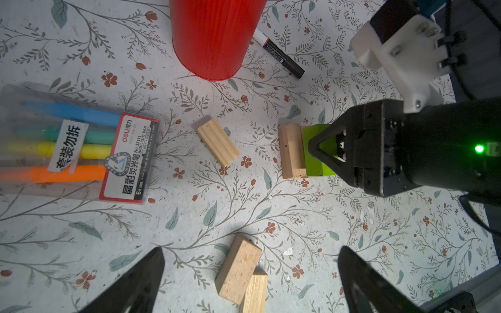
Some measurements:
Is the pen box at (x=77, y=149) farther from the right or left edge of the photo? Right
If the arm slides the grooved pale block at (x=218, y=142) to the left in the image, does that move it away from or toward the lime green block at (x=317, y=168)? Away from
